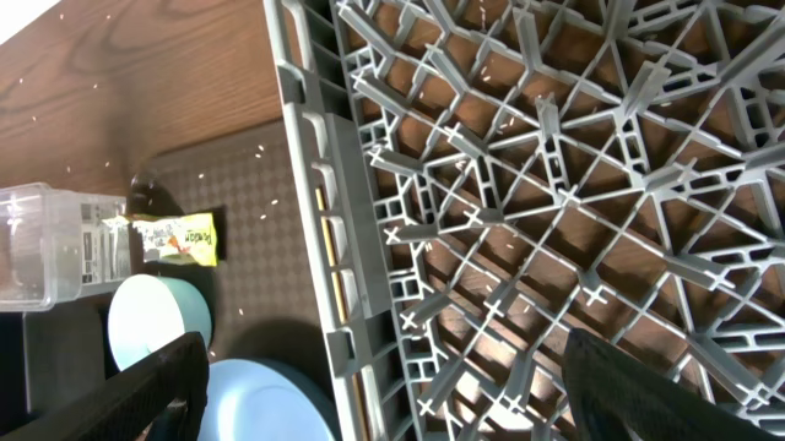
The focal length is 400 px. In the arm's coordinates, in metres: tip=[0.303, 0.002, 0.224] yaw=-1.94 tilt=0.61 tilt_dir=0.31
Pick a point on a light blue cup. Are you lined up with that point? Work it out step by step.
Light blue cup: pixel (160, 310)
Spot straight below the gripper: (510, 272)
Error right in the picture: about -0.375 m
Error up in the picture: about -0.058 m
Picture right, in the arm's axes = (cos(yaw), sin(yaw)) = (cos(-1.94), sin(-1.94)) = (-0.361, -0.933)
Picture up, in the arm's axes = (-sin(yaw), cos(yaw)) = (0.933, -0.361)
Move = error right * picture right + error up * picture up = -0.375 * (-0.361, -0.933) + (-0.058) * (0.933, -0.361) = (0.081, 0.371) m
Target = tip + move = (0.303, 0.002) + (0.081, 0.371) = (0.384, 0.373) m
Distance to move = sqrt(0.081^2 + 0.371^2) = 0.380 m
Lined up (within 0.02 m)? 0.380 >= 0.02, so no
